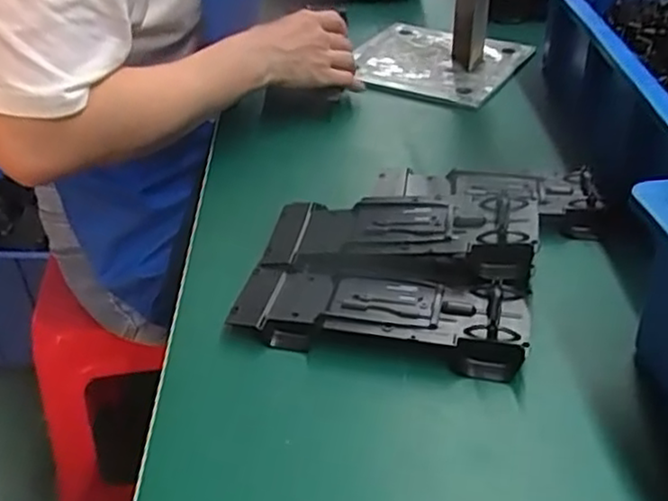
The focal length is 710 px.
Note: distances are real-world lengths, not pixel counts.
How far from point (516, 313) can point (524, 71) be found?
1.683 ft

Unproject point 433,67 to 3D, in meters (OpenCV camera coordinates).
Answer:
(0.122, -0.224, 0.879)

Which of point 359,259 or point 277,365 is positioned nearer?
point 277,365

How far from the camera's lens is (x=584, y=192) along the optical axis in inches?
22.74

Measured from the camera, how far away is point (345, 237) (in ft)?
1.728

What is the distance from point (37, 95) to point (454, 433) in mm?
397

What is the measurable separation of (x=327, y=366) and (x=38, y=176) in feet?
1.016

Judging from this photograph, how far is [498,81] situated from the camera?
822 millimetres

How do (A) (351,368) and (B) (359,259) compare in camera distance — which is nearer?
(A) (351,368)

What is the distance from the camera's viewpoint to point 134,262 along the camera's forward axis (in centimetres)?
78.9

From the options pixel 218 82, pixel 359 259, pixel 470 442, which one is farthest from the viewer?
pixel 218 82

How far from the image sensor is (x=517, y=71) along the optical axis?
0.855 m

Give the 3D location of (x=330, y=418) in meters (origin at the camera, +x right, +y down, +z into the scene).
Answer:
(-0.002, 0.101, 0.427)

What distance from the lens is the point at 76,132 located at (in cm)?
59.4

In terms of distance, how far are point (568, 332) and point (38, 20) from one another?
0.455 meters

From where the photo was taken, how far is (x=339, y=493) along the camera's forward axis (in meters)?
0.385

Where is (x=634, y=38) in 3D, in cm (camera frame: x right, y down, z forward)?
(29.5, -20.8, 70.1)

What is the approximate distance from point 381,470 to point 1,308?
4.182 ft

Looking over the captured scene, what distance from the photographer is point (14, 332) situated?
58.22 inches

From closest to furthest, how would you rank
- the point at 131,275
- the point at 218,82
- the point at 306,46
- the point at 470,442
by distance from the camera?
the point at 470,442, the point at 218,82, the point at 306,46, the point at 131,275

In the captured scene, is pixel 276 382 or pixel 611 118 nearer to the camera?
pixel 276 382

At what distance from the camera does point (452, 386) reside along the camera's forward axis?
0.439m

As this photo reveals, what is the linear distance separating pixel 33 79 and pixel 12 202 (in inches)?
43.05
